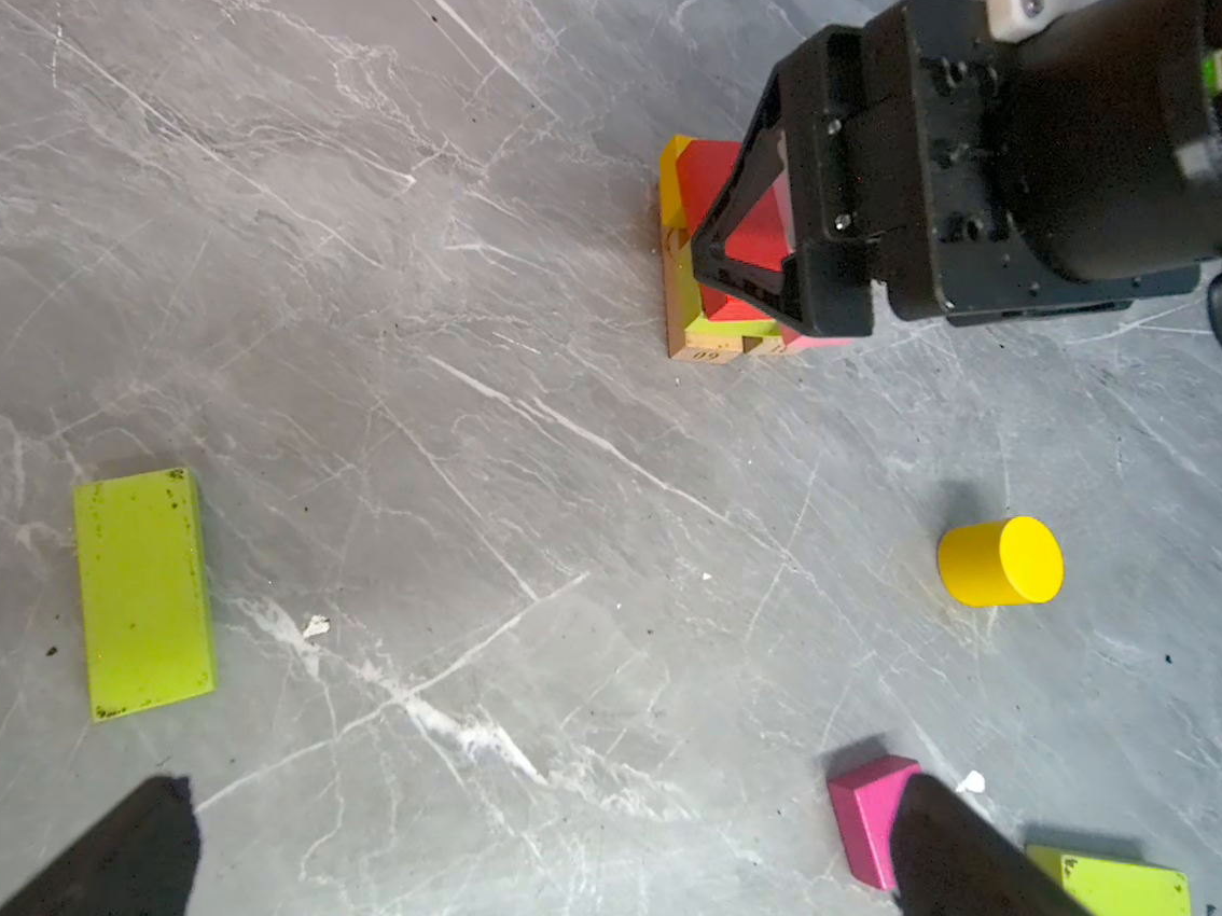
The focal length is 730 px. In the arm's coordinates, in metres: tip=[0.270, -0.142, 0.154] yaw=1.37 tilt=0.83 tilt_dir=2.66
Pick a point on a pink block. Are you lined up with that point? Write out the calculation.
Pink block: at (868, 790)
Going straight down, the gripper lands at: (402, 731)
Offset right in the image ≈ 0.155 m
Offset up in the image ≈ -0.021 m
Image right, in the arm's axes = (cos(yaw), sin(yaw)) = (cos(1.37), sin(1.37)) = (0.199, 0.980)
Image up, in the arm's axes = (-sin(yaw), cos(yaw)) = (-0.980, 0.199)
Move = offset right · image right + offset up · image up = 0.155 · (0.199, 0.980) + (-0.021) · (-0.980, 0.199) = (0.051, 0.148) m
Target = tip + move = (0.270, -0.142) + (0.051, 0.148) = (0.321, 0.006) m
Distance to move = √(0.051² + 0.148²) = 0.157 m
Lined up (within 0.02 m)? 0.157 ≥ 0.02, so no
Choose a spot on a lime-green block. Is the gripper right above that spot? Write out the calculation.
Lime-green block: at (135, 516)
Going straight down, the gripper lands at: (402, 731)
Offset right in the image ≈ -0.080 m
Offset up in the image ≈ 0.056 m
Image right, in the arm's axes = (cos(yaw), sin(yaw)) = (cos(1.37), sin(1.37)) = (0.199, 0.980)
Image up, in the arm's axes = (-sin(yaw), cos(yaw)) = (-0.980, 0.199)
Move = offset right · image right + offset up · image up = -0.080 · (0.199, 0.980) + 0.056 · (-0.980, 0.199) = (-0.071, -0.067) m
Target = tip + move = (0.270, -0.142) + (-0.071, -0.067) = (0.199, -0.209) m
Distance to move = √((-0.071)² + (-0.067)²) = 0.098 m
Lined up (within 0.02 m)? 0.098 ≥ 0.02, so no
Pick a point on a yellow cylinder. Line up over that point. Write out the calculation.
Yellow cylinder: at (1004, 566)
Going straight down, the gripper lands at: (402, 731)
Offset right in the image ≈ 0.214 m
Offset up in the image ≈ 0.048 m
Image right, in the arm's axes = (cos(yaw), sin(yaw)) = (cos(1.37), sin(1.37)) = (0.199, 0.980)
Image up, in the arm's axes = (-sin(yaw), cos(yaw)) = (-0.980, 0.199)
Move = offset right · image right + offset up · image up = 0.214 · (0.199, 0.980) + 0.048 · (-0.980, 0.199) = (-0.004, 0.219) m
Target = tip + move = (0.270, -0.142) + (-0.004, 0.219) = (0.266, 0.077) m
Distance to move = √((-0.004)² + 0.219²) = 0.219 m
Already lined up (within 0.02 m)? 0.219 ≥ 0.02, so no
